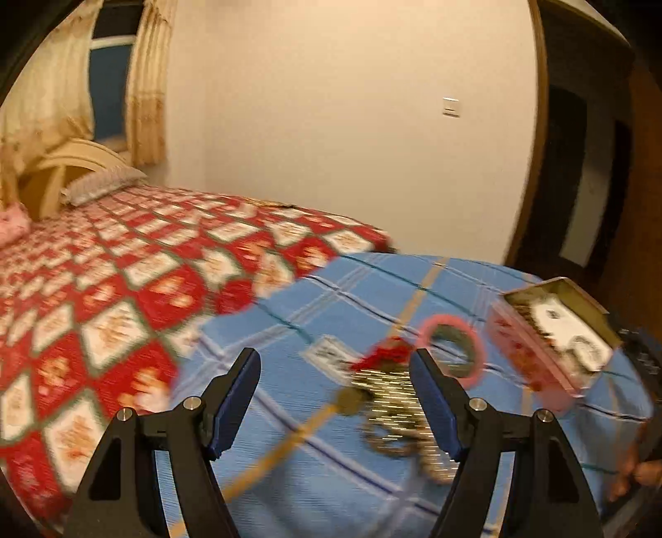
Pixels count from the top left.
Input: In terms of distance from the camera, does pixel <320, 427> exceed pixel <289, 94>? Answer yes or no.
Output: No.
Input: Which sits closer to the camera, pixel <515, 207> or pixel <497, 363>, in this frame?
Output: Pixel <497, 363>.
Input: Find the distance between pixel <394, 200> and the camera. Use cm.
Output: 132cm.
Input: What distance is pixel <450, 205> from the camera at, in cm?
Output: 118cm.
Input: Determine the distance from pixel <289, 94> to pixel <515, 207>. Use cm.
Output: 147cm.
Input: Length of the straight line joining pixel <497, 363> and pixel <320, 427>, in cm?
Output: 19cm.
